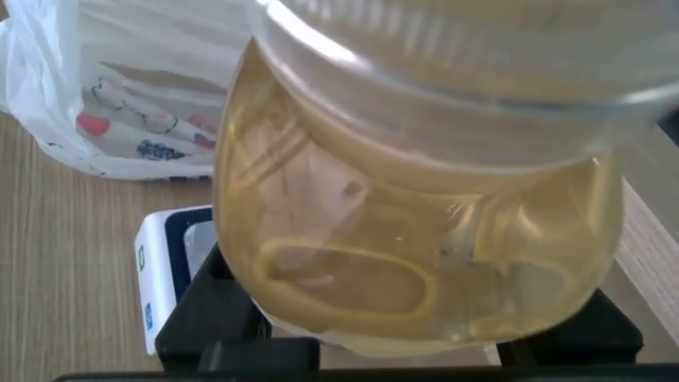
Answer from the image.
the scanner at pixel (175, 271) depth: 0.251 m
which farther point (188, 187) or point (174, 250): point (188, 187)
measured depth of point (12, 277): 0.244 m
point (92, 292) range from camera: 0.264 m
